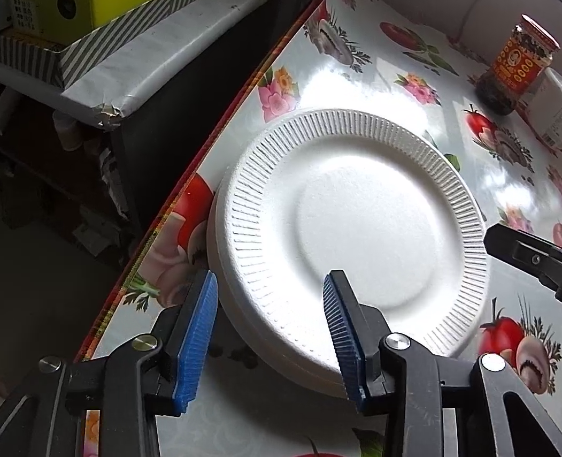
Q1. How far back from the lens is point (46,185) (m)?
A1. around 0.653 m

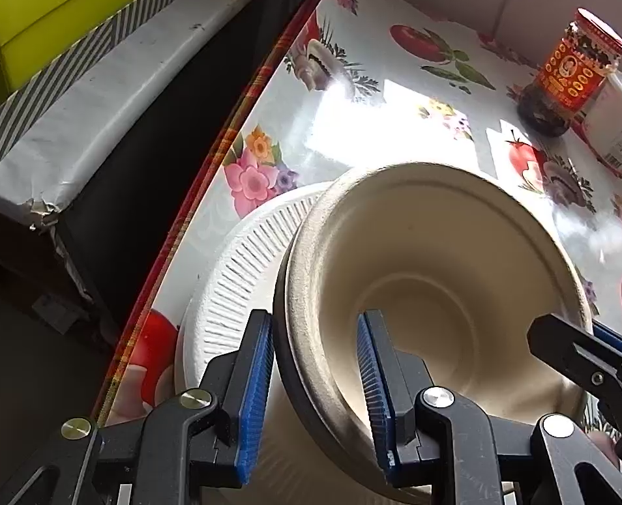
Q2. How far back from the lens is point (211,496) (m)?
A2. around 0.146 m

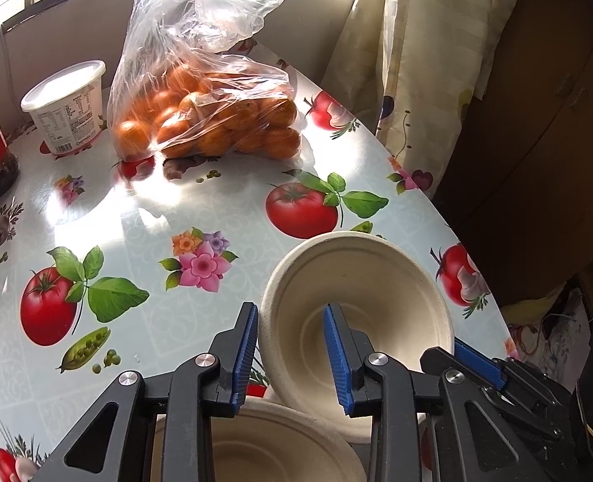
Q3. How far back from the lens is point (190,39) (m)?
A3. around 0.169 m

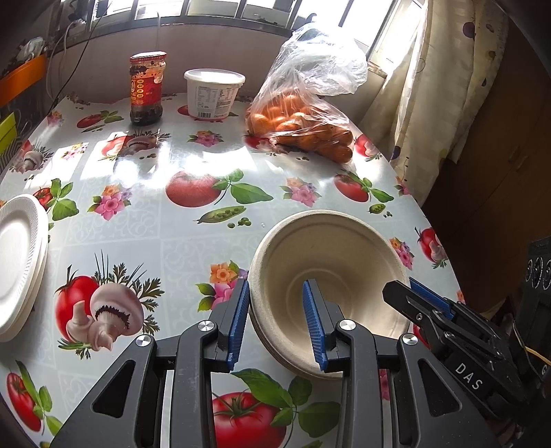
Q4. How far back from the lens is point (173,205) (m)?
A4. around 0.215 m

